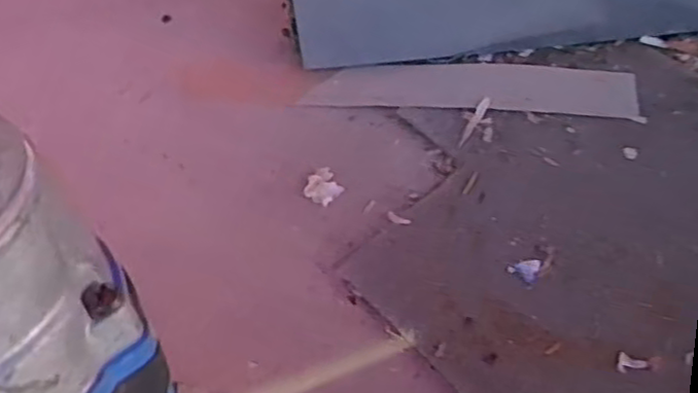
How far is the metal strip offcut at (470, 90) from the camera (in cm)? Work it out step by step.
Edges: (315, 86), (639, 103)
Actual size ≈ 41.0 cm
Apparent size = √((639 - 315)² + (103 - 86)²) = 324 px
Focal length ≈ 740 px
Depth = focal length × actual size / apparent size = 740 × 41.0 / 324 = 93.6 cm
